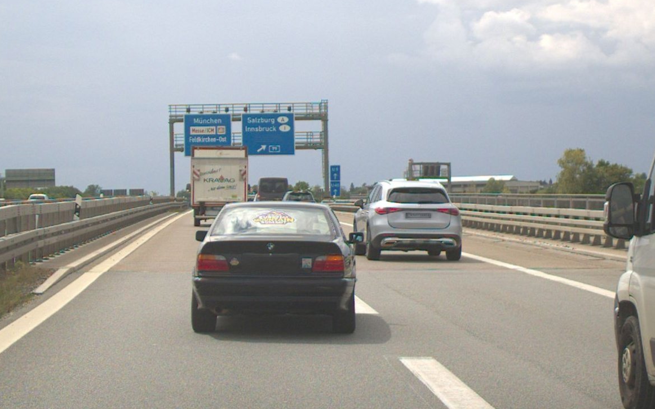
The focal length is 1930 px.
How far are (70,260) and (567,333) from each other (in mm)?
17324

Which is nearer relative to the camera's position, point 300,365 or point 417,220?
point 300,365

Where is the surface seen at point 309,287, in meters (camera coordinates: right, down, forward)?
(-0.17, 0.77, 18.09)

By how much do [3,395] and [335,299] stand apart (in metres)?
4.78

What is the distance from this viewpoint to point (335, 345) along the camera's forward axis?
60.4 feet

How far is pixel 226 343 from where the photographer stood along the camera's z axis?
18.8 metres

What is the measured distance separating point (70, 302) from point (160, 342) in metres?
6.19

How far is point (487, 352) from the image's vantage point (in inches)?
706

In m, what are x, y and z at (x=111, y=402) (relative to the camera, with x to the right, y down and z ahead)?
(-1.53, 1.39, 13.59)

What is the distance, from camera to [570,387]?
49.1 ft

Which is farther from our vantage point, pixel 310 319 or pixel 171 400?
pixel 310 319

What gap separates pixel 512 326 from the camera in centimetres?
2104

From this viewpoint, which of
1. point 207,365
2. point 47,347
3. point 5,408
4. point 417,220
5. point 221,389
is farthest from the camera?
point 417,220

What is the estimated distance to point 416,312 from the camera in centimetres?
2340

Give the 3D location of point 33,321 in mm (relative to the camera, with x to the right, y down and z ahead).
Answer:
(-3233, 1283, 21172)

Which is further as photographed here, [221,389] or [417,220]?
[417,220]

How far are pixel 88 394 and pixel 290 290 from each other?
164 inches

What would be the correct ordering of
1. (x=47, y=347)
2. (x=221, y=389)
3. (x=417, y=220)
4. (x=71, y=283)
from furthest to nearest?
1. (x=417, y=220)
2. (x=71, y=283)
3. (x=47, y=347)
4. (x=221, y=389)

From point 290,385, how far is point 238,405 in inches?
55.7

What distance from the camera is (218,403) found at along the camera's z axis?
13575 mm

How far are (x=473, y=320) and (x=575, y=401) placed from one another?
8.05 metres

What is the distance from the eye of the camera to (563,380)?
1547cm

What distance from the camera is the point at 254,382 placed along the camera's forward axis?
14988 millimetres
